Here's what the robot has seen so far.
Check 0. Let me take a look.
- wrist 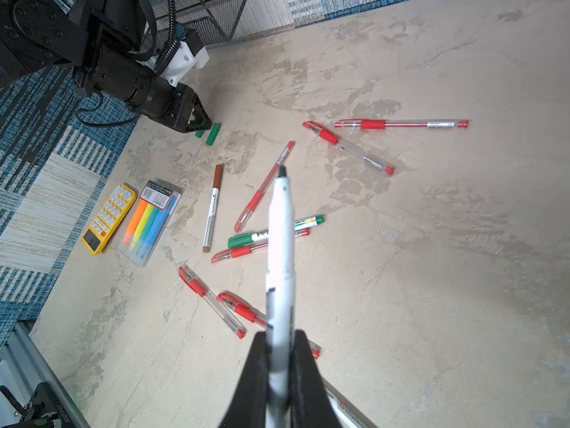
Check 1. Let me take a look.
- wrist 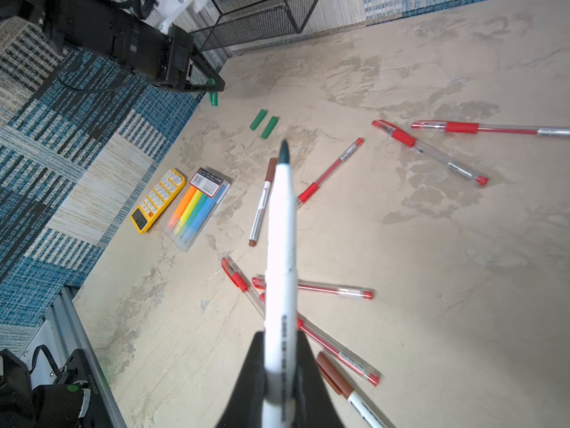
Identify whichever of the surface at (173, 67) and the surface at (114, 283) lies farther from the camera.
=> surface at (114, 283)
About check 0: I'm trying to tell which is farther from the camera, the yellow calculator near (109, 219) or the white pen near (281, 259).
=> yellow calculator
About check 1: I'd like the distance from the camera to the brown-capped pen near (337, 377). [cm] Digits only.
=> 23.3
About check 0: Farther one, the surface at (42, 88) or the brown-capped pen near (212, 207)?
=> surface at (42, 88)
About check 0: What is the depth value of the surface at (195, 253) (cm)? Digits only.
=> 38.2
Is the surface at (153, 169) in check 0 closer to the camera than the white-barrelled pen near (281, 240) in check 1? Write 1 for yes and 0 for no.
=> 0
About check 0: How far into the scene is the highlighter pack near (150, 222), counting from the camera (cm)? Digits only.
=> 43.3
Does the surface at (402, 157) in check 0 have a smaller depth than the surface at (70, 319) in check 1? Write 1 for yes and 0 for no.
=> 1
